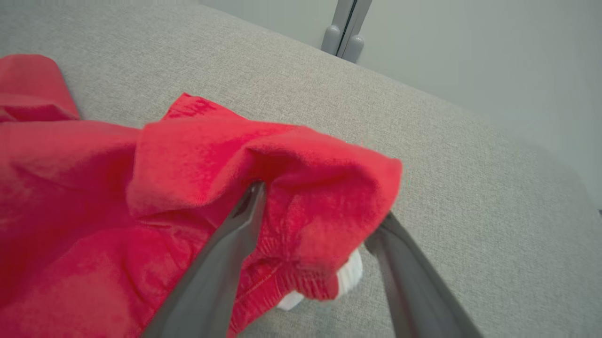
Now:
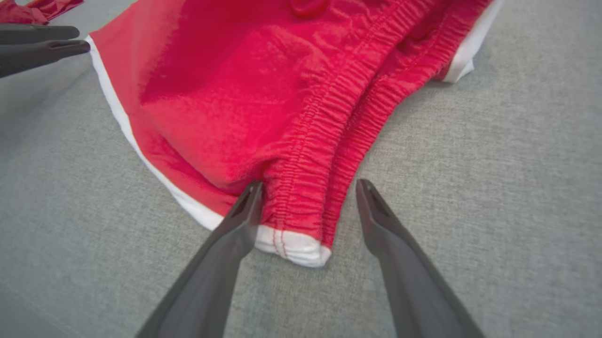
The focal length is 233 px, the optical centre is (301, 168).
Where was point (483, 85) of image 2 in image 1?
[311, 306]
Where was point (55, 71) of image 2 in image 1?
out of view
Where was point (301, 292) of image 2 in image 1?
out of view
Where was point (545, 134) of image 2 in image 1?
out of view
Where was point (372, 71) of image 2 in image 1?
hidden
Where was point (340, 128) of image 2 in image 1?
out of view
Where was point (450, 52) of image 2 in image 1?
[277, 298]
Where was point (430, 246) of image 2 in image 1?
out of view
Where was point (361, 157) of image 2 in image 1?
out of view
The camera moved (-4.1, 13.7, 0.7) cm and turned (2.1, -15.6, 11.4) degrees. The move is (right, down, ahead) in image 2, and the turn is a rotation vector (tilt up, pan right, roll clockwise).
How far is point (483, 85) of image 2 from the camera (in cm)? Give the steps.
Match in image 1: (311, 306)
Lens distortion: small
Corrected for the turn = (311, 306) rotated by (-2.1, 15.6, -11.4) degrees = (409, 316)
Disparity in y = 316 - 85 = 231 px
Pixels from centre = 316 - 168 = 148 px
Depth = (focal length * move down - pixels from centre * move ahead) / disparity = (233 * 13.7 - 148 * 0.7) / 231 = (3192.1 - 103.6) / 231 = 3088.5 / 231 = 13.4 cm
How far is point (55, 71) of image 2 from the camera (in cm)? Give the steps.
Match in image 1: out of view, so can't triangulate
Depth by eye: about 22.9 cm
